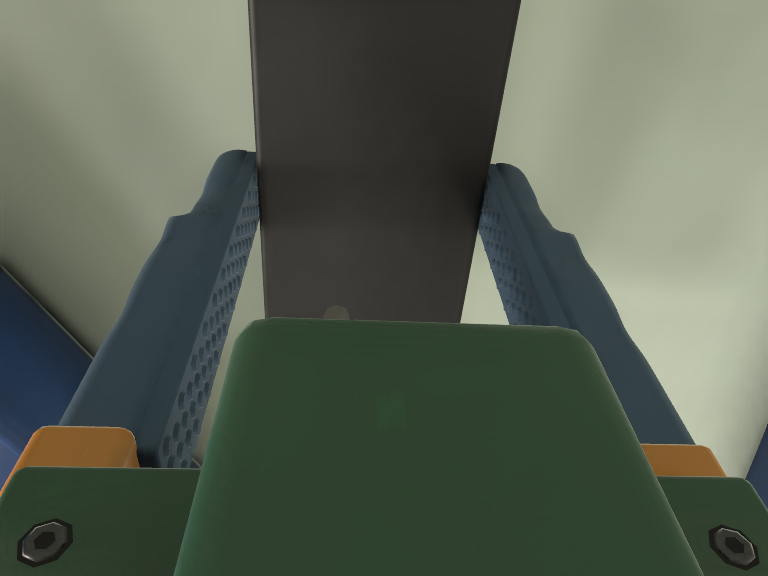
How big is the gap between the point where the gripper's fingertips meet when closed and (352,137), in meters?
0.022

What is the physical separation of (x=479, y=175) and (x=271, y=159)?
53 millimetres

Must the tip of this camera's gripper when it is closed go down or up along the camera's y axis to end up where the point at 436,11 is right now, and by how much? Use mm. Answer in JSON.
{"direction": "up", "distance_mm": 32}

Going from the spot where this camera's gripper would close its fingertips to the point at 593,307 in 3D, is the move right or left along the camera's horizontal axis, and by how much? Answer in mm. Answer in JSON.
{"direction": "right", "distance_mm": 42}

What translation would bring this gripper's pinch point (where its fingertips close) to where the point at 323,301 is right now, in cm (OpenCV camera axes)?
(-1.4, 3.3, 0.9)

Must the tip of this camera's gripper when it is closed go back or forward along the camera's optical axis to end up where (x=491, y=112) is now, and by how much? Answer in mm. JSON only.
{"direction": "back", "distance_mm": 22}

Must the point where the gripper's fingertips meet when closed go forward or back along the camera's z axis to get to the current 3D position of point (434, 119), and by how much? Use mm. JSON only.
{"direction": "back", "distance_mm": 22}

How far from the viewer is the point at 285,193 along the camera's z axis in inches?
6.07

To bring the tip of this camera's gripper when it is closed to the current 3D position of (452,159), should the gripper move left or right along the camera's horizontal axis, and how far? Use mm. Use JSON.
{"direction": "right", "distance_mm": 21}

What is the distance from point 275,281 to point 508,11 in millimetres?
92

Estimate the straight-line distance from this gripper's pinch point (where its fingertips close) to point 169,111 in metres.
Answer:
0.092

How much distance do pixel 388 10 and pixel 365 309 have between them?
8.3cm

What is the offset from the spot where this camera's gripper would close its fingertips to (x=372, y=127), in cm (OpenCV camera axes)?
(0.1, -1.0, -2.1)

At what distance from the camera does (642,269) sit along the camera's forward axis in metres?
0.259

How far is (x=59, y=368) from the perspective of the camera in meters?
0.250

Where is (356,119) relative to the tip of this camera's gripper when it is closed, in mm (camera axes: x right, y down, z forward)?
(-3, -12, -22)

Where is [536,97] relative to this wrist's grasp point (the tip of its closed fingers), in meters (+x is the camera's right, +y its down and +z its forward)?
(0.058, -0.040, 0.047)

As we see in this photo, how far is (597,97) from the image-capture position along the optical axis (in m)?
0.214

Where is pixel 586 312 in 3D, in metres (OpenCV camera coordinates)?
(0.037, 0.004, 0.108)

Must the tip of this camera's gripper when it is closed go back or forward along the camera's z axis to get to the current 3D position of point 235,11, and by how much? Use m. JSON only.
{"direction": "forward", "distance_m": 0.027}
